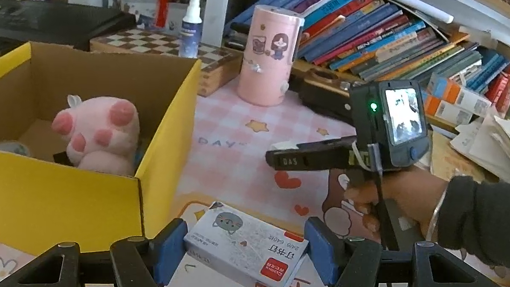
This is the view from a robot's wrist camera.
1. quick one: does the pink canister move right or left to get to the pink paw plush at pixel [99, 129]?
left
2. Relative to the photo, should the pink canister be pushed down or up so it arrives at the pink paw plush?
down
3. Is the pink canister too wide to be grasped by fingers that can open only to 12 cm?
nope
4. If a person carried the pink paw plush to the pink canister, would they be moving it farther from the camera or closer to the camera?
farther
